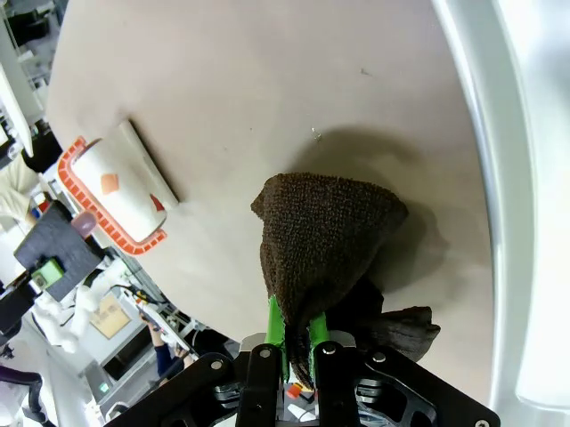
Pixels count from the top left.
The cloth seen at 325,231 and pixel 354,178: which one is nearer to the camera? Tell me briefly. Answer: The cloth seen at 325,231, I think.
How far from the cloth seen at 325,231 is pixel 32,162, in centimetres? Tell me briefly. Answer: About 193.8 centimeters apart.
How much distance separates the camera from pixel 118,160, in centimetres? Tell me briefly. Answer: I'd say 28.1 centimeters.
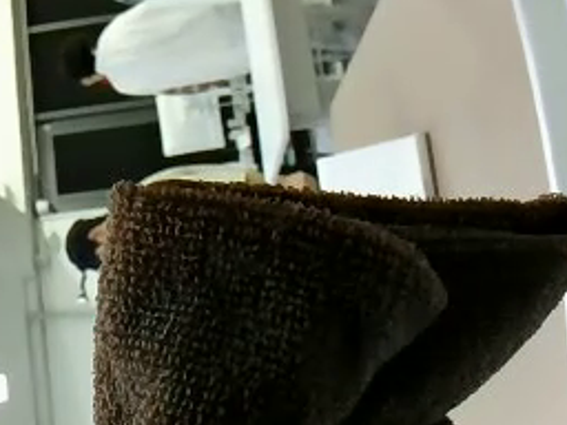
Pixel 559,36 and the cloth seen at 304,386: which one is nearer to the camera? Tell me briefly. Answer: The cloth seen at 304,386, I think.
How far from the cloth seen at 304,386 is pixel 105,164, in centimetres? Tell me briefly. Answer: About 655.1 centimeters apart.
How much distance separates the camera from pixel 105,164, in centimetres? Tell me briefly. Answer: I'd say 649.3 centimeters.
